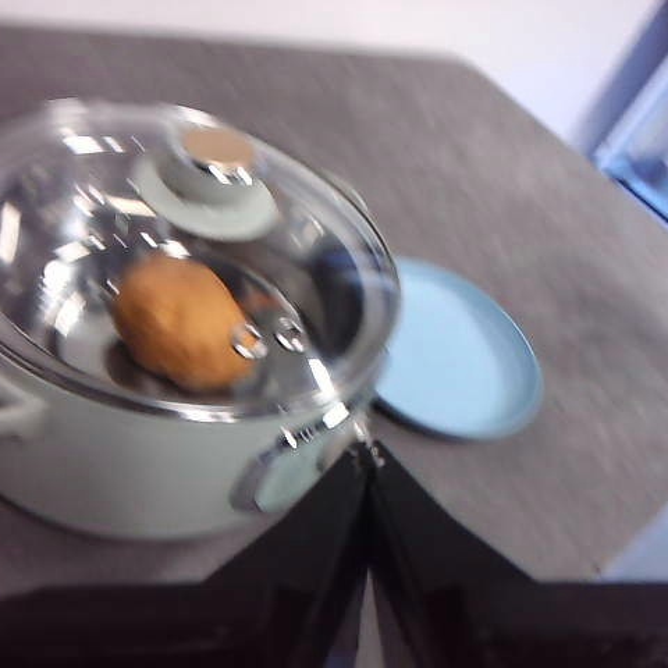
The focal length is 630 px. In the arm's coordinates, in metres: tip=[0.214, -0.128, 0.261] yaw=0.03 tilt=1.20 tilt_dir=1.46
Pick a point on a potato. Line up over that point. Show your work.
Potato: at (178, 320)
Going straight down, the gripper lands: below the picture
Gap right in the picture ≈ -0.055 m
Gap up in the picture ≈ 0.179 m
Picture right, in the arm's axes = (cos(yaw), sin(yaw)) = (cos(0.03), sin(0.03)) = (1.000, 0.030)
Picture up, in the arm's axes = (-sin(yaw), cos(yaw)) = (-0.030, 1.000)
Move = gap right × picture right + gap up × picture up = -0.055 × (1.000, 0.030) + 0.179 × (-0.030, 1.000) = (-0.060, 0.177) m
Goal = tip + move = (0.214, -0.128) + (-0.060, 0.177) = (0.154, 0.049) m
Length of the move = √((-0.060)² + 0.177²) = 0.187 m
Lined up to begin with (within 0.02 m)? 0.187 ≥ 0.02, so no
